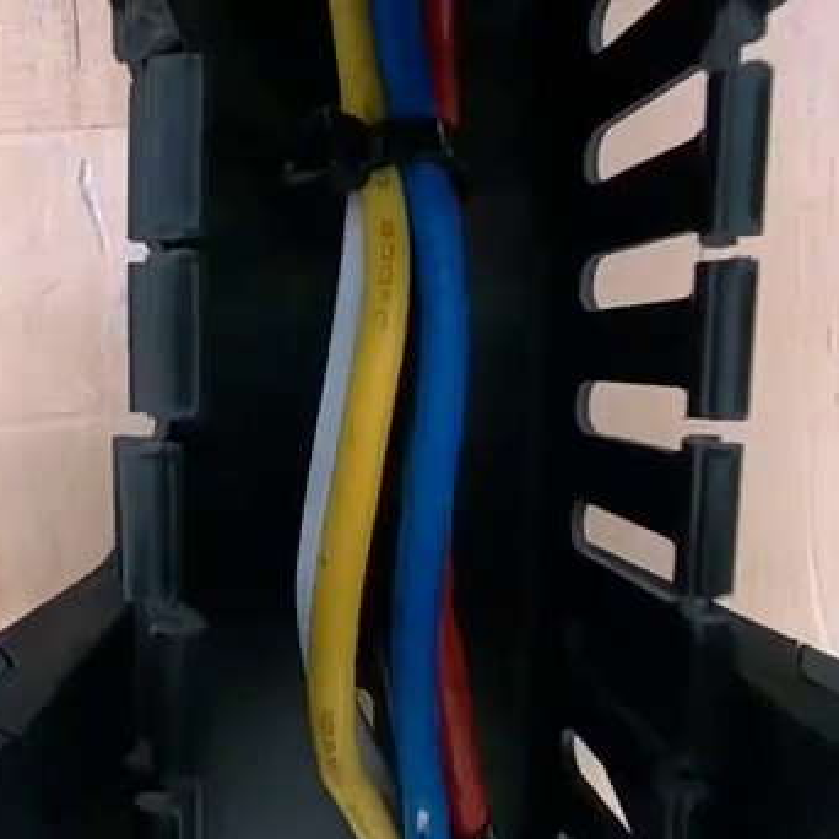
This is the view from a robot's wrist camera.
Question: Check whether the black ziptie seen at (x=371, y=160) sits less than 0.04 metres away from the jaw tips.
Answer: nope

